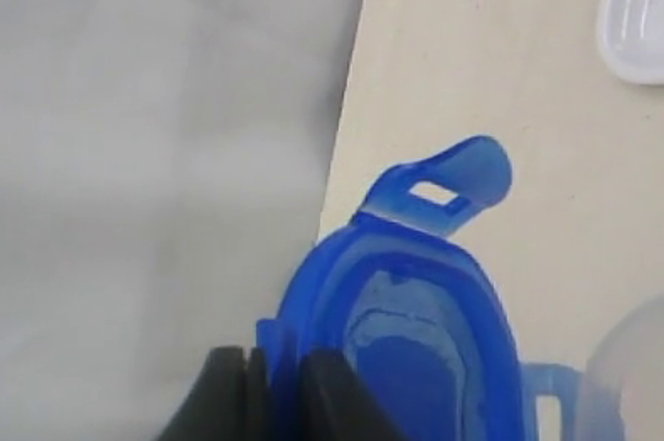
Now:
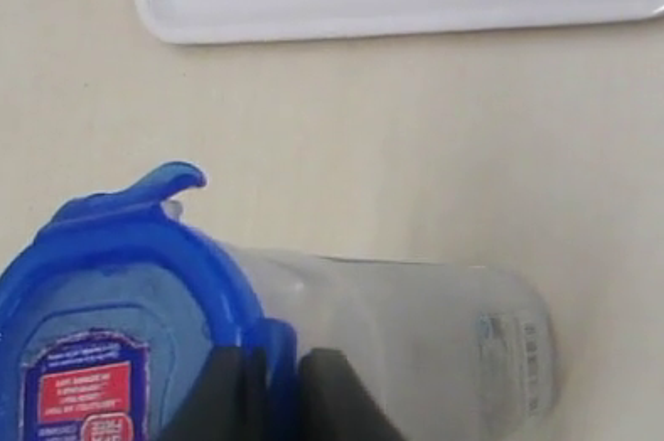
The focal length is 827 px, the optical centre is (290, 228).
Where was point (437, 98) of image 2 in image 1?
out of view
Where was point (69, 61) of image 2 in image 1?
[509, 103]
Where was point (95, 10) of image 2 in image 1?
[543, 53]
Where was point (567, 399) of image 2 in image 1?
out of view
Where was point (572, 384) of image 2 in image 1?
out of view
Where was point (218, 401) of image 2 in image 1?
on the gripper
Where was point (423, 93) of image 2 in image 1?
out of view
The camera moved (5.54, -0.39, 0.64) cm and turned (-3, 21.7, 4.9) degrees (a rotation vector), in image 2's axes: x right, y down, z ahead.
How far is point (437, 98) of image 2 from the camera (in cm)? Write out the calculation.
Same point in image 1: out of view, so can't triangulate
Depth ~ 30.9 cm
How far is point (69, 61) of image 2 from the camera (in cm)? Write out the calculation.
Same point in image 1: (509, 103)
Lens distortion: small
Corrected for the turn = (509, 103) rotated by (3, -21.7, -4.9) degrees = (178, 57)
Shift in x = 178 - 69 = 109 px
Pixels from centre = 178 - 290 = -112 px
Depth = (focal length * move right - pixels from centre * move ahead) / shift = (827 * 5.54 - (-112) * 0.64) / 109 = (4581.58 - (-71.68)) / 109 = 4653.26 / 109 = 42.7 cm
